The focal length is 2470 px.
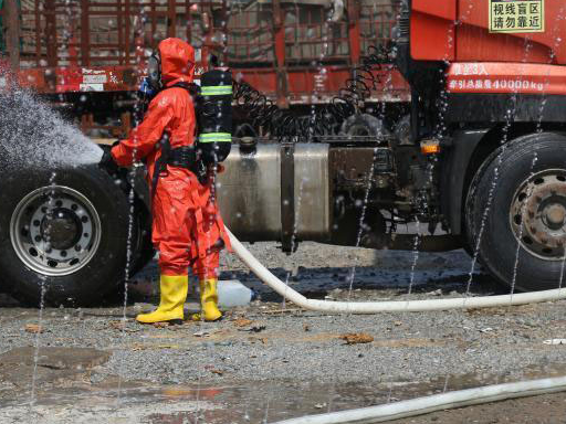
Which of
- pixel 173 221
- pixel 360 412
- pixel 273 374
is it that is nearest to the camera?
pixel 360 412

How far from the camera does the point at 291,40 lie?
3666cm

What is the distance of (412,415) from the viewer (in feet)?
36.0

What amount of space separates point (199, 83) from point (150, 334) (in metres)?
2.33

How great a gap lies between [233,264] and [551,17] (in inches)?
223

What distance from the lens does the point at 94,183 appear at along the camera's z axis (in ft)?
54.4

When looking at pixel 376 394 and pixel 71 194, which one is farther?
pixel 71 194

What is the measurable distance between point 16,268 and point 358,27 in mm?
20207

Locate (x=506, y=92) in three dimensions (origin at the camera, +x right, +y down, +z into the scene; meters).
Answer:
(1.52, -0.82, 16.85)

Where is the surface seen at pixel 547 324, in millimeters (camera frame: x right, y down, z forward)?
(1628, 690, 15184)

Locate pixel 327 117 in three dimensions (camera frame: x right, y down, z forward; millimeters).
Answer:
(607, -1281, 33506)

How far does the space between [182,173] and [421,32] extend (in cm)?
219

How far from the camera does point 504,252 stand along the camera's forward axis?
16988 millimetres

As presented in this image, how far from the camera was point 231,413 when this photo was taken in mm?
11235

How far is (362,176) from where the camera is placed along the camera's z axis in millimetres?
17668

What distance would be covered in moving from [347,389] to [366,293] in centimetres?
623

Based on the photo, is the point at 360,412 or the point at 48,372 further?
the point at 48,372

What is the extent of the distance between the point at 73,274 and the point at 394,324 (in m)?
2.52

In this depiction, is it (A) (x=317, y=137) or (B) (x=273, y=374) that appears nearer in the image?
(B) (x=273, y=374)

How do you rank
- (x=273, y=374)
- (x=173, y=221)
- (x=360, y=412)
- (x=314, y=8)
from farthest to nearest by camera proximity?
1. (x=314, y=8)
2. (x=173, y=221)
3. (x=273, y=374)
4. (x=360, y=412)

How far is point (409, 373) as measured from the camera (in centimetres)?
1271

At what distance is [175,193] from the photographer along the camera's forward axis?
1579 centimetres

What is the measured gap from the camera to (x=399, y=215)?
1810cm
